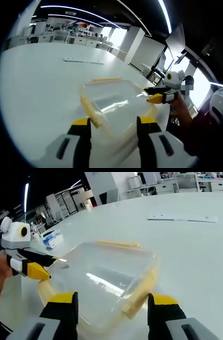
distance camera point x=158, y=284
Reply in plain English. In camera coordinates, point x=158, y=284 has a depth of 20.1 cm.
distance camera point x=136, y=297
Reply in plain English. In camera coordinates, point x=136, y=297 has a depth of 11.1 cm.
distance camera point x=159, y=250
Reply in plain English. In camera coordinates, point x=159, y=250 has a depth of 27.9 cm.
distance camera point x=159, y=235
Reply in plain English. In camera coordinates, point x=159, y=235 has a depth of 33.7 cm.
